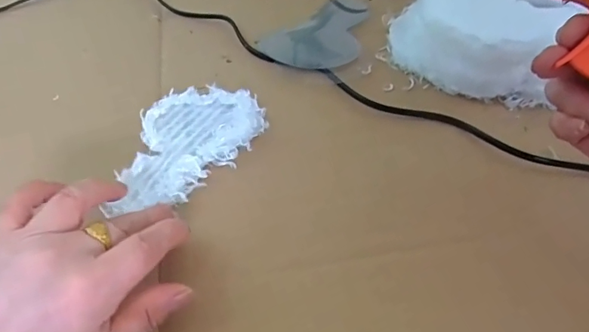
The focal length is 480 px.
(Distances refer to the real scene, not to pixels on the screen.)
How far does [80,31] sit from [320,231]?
29.6 centimetres

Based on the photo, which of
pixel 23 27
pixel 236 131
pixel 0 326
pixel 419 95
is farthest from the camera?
pixel 23 27

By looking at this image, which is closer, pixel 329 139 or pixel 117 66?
pixel 329 139

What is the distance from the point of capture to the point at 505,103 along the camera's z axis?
37.5 centimetres

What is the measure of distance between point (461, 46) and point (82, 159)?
11.50 inches

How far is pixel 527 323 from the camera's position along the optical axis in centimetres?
26.3

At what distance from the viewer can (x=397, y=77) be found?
39.1 centimetres

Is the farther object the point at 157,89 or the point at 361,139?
the point at 157,89

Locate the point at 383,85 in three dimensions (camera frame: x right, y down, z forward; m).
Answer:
(0.072, -0.066, 0.388)

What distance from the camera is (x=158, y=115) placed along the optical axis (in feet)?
1.164

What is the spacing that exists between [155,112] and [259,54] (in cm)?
10.5

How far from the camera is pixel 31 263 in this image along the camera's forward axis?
219mm

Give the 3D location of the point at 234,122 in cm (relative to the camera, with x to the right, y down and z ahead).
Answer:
(-4.3, -3.1, 34.2)

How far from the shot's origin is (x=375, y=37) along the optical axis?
1.387 ft

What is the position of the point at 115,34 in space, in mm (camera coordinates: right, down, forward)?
(-165, -121, 432)

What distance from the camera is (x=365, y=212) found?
317mm

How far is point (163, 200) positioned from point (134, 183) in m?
0.029

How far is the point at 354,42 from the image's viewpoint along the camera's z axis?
411mm

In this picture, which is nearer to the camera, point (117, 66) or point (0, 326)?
point (0, 326)

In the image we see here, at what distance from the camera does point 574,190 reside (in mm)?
305

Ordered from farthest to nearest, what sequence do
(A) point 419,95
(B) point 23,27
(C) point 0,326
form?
(B) point 23,27, (A) point 419,95, (C) point 0,326

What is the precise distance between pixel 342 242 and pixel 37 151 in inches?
9.15

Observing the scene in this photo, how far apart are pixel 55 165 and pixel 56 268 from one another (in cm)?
14.9
